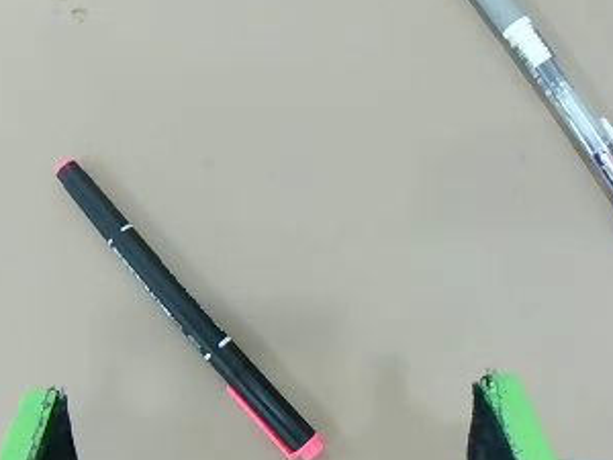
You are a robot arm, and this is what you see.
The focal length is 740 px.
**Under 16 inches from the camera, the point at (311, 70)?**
yes

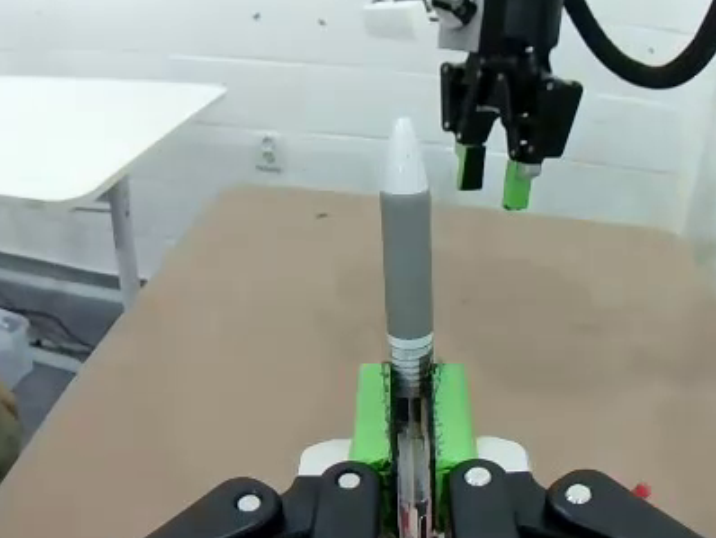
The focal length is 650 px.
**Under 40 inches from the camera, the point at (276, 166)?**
no

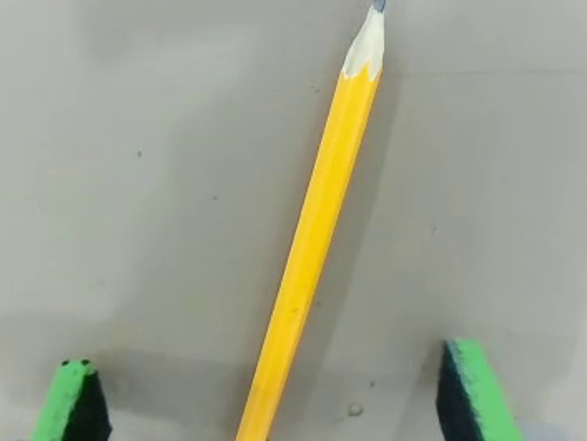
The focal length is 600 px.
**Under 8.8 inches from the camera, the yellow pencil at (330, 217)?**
yes

